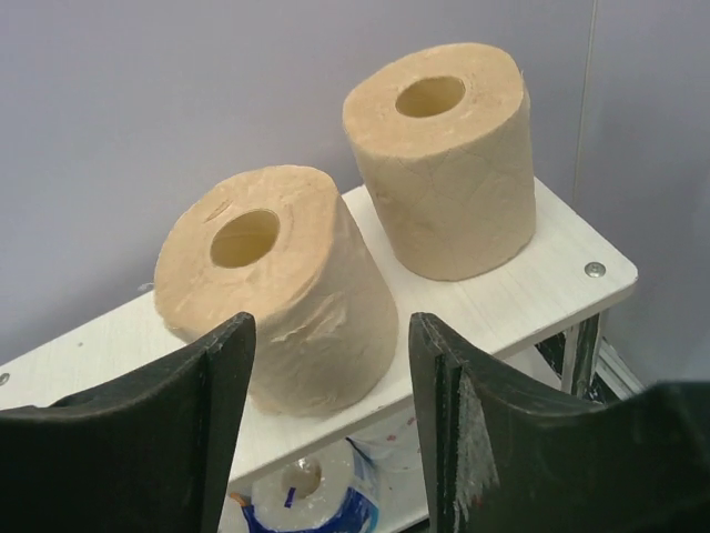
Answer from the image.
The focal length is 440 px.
Give your best guess for how wide the tan paper towel roll at column 437, row 130 is. In inches, please. Answer: 3.7
So how long's the tan paper towel roll at column 437, row 130? In inches, please. Answer: 5.8
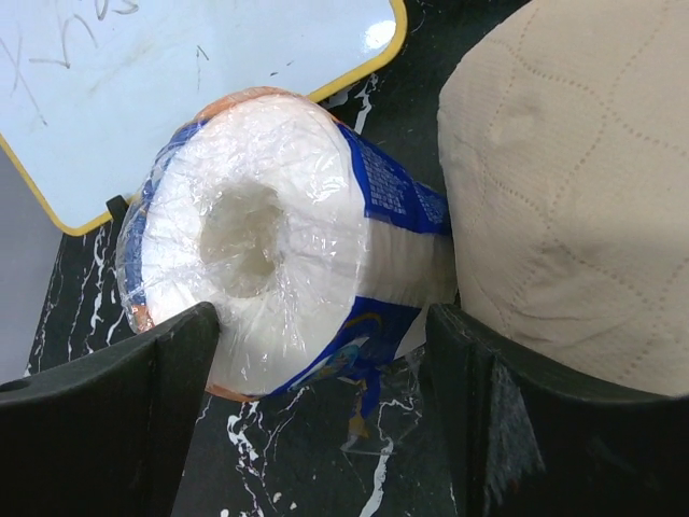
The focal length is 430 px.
Give your best guess for how wide the roll at column 271, row 215 is. In inches, please. Answer: 3.3
So how long's the roll at column 271, row 215? In inches, please. Answer: 4.8
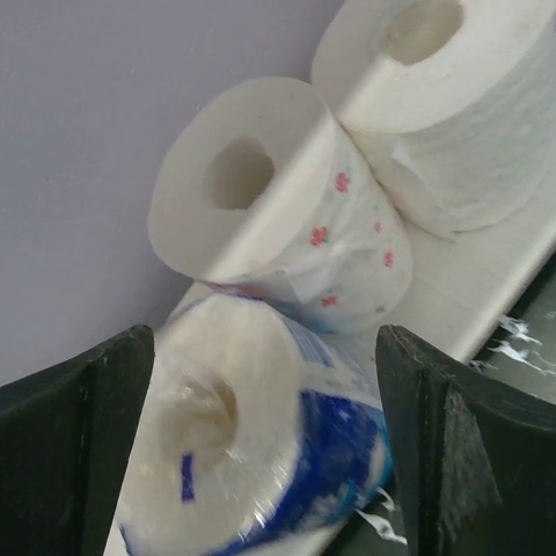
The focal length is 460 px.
Give your best guess for how wide the white paper towel roll at column 271, row 209 is. In inches, please. Answer: 3.4
So how long's the white paper towel roll at column 271, row 209? In inches, please. Answer: 5.8
